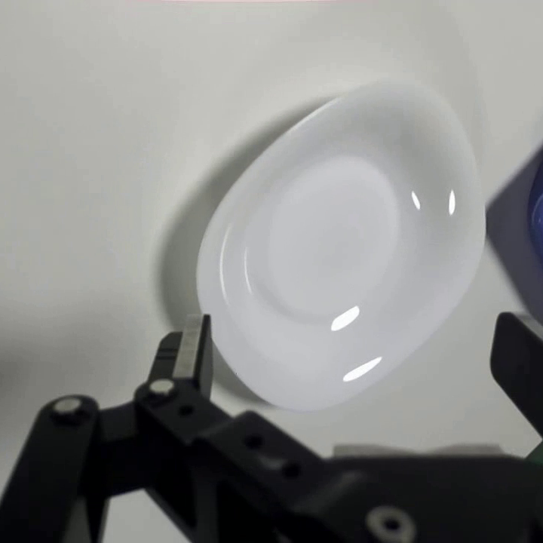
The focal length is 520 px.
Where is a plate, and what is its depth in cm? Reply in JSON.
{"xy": [334, 234], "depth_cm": 36.7}
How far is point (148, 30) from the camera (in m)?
0.265
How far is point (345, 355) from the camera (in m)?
0.403
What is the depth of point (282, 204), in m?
0.340
